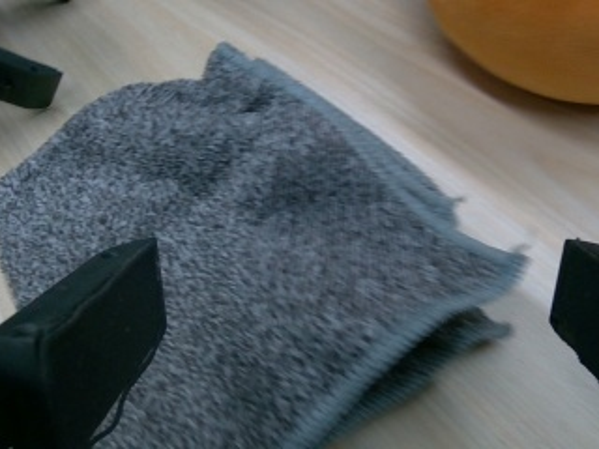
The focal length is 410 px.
Depth-wise, the point at 139,356 or the point at 72,25: which comes first?

the point at 139,356

Locate the cloth with one point. If it isn't there, say "none".

234,244

Compute the depth of the point at 77,81 in camera coordinates. No need to be exact. Don't use digits.

twenty-two centimetres

